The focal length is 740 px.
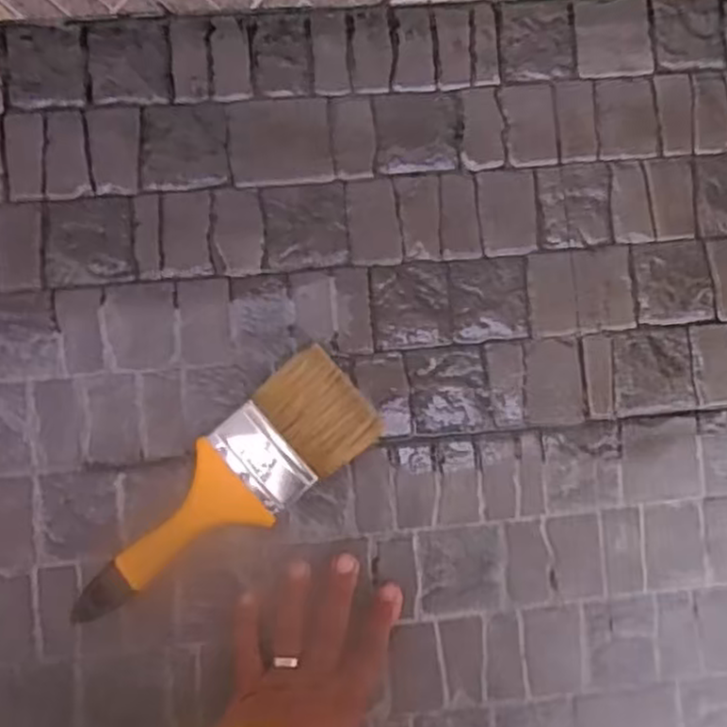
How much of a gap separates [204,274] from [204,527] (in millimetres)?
172

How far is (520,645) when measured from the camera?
0.512 metres

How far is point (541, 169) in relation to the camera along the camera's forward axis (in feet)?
1.756

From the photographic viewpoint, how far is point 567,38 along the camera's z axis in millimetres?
542

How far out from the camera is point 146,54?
0.524 metres

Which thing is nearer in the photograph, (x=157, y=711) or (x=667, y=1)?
(x=157, y=711)

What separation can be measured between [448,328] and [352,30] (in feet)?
0.736

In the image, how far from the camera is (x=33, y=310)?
507mm

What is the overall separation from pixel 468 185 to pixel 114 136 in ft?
0.823

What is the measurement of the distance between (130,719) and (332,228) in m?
0.357

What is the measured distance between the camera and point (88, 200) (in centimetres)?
51.5

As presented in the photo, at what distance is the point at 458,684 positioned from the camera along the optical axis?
1.671 feet

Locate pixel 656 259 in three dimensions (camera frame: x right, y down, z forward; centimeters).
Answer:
(21.1, -7.5, 53.6)

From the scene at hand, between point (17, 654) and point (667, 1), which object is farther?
point (667, 1)

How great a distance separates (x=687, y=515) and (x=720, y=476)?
0.037 metres

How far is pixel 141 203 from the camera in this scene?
0.516 metres

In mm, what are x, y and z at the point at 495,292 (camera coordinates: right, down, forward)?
(94, -50, 528)

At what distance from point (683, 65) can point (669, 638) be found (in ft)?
1.357

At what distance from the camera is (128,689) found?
1.620 feet

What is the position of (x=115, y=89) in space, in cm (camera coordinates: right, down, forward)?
(-17.4, -19.2, 52.2)
